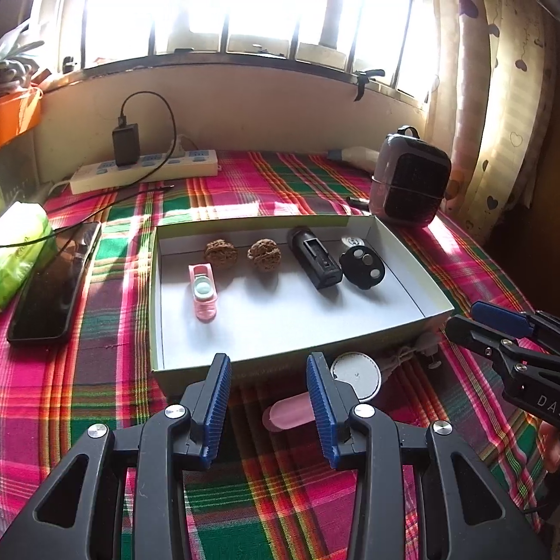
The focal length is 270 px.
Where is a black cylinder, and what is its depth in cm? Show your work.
Position in the image: (315, 257)
Edges: (301, 266), (326, 249)
Apparent span = sqrt((326 - 301)**2 + (266 - 249)**2) = 30 px
True span ~ 2.8 cm
Depth = focal length * true span / apparent span = 270 * 2.8 / 30 = 25.2 cm
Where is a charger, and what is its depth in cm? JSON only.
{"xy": [126, 146], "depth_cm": 32.6}
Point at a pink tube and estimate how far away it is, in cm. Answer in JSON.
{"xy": [290, 416], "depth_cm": 13.5}
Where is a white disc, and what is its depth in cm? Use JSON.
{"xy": [357, 373], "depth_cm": 14.8}
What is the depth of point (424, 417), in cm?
15.9
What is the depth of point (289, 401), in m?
0.141
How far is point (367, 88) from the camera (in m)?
0.442
